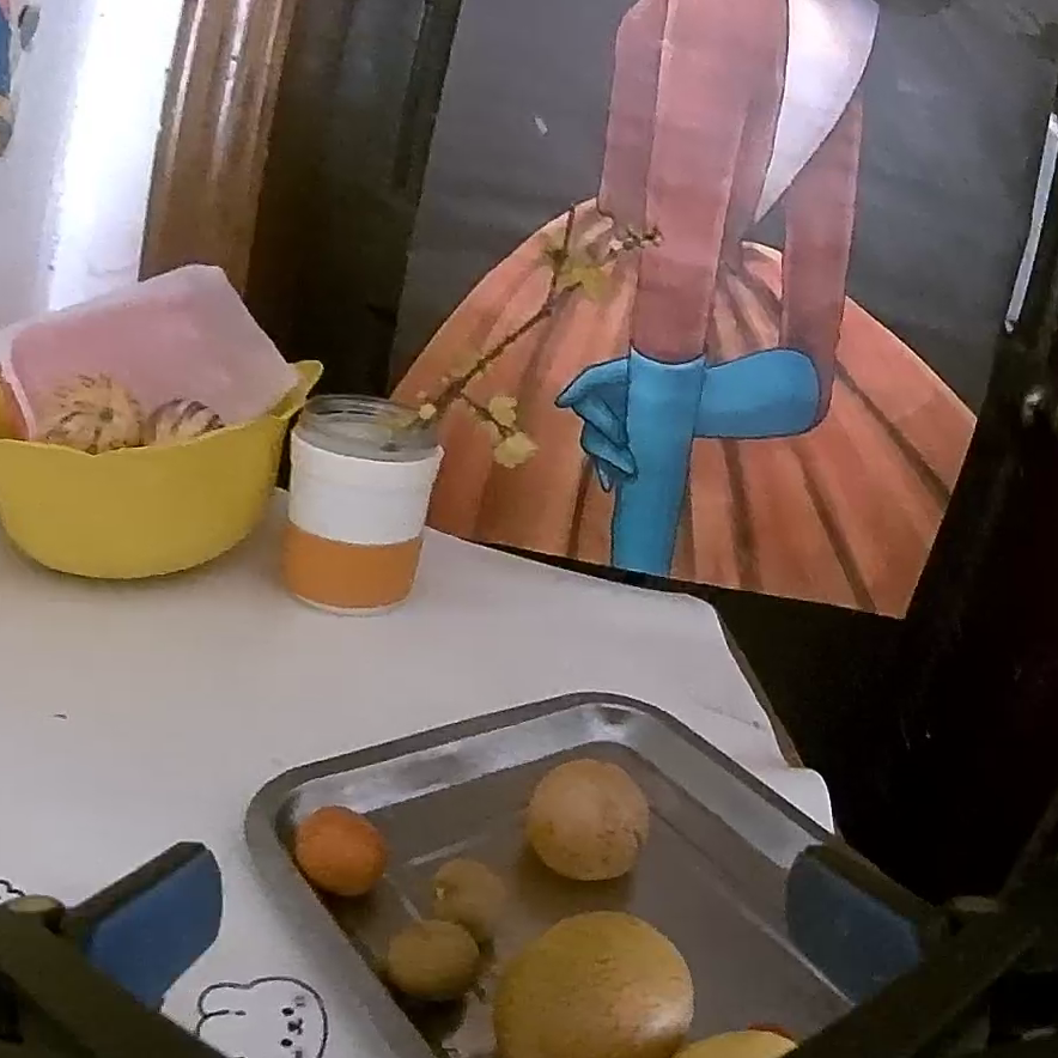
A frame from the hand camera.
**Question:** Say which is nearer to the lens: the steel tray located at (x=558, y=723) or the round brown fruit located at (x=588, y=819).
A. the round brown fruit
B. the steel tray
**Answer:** A.

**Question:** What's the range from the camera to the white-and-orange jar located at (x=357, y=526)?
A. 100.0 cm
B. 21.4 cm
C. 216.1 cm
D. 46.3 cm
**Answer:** D.

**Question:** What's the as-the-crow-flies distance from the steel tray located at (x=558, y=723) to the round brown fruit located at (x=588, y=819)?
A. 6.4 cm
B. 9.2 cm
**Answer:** B.

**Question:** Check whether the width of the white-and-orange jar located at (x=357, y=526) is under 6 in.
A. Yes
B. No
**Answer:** A.

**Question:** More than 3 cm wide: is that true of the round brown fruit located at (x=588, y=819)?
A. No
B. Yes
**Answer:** B.

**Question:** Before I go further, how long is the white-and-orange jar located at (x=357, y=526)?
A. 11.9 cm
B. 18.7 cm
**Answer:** A.

